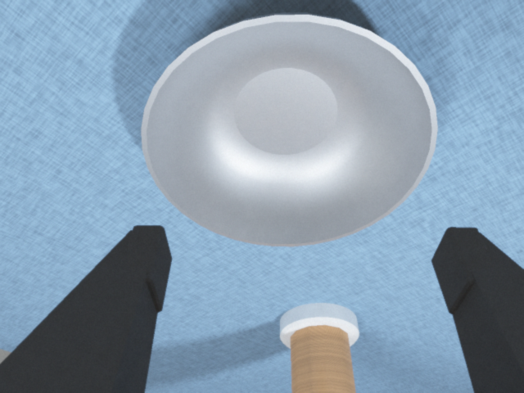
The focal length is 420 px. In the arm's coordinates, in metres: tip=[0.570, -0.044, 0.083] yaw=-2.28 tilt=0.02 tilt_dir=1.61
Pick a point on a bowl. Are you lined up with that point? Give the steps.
Bowl: at (289, 130)
Going straight down, the gripper lands at: (289, 19)
Error right in the picture ~ 0.005 m
Error up in the picture ~ -0.089 m
Picture right, in the arm's axes = (cos(yaw), sin(yaw)) = (cos(-2.28), sin(-2.28)) = (-0.651, -0.759)
Picture up, in the arm's axes = (-sin(yaw), cos(yaw)) = (0.759, -0.651)
Move = error right * picture right + error up * picture up = 0.005 * (-0.651, -0.759) + (-0.089) * (0.759, -0.651) = (-0.071, 0.054) m
Goal = tip + move = (0.570, -0.044) + (-0.071, 0.054) = (0.499, 0.010) m
Distance to move = sqrt((-0.071)**2 + 0.054**2) = 0.089 m
Lined up (within 0.02 m)? 0.089 >= 0.02, so no
